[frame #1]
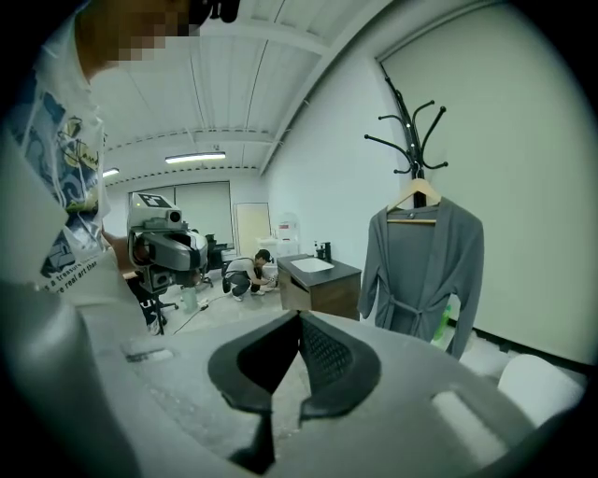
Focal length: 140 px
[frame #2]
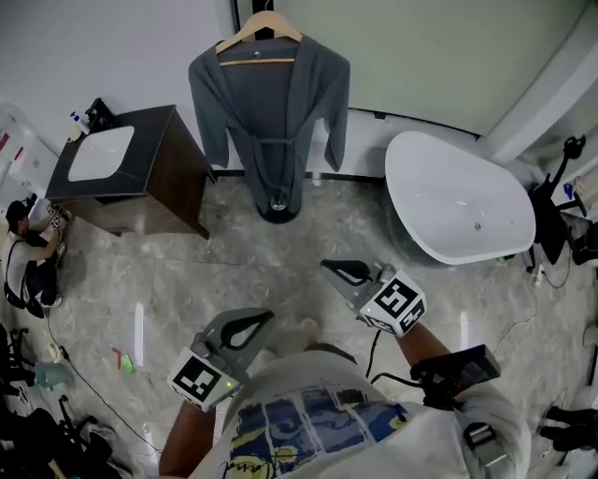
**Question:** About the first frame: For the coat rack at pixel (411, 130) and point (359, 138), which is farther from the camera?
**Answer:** point (359, 138)

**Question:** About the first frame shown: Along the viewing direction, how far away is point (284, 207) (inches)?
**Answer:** 105.6

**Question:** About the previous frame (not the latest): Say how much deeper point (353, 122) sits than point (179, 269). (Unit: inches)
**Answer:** 30.9

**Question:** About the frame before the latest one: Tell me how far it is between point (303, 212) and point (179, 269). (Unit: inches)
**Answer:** 72.1

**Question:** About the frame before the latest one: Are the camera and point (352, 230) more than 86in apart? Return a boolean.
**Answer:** False

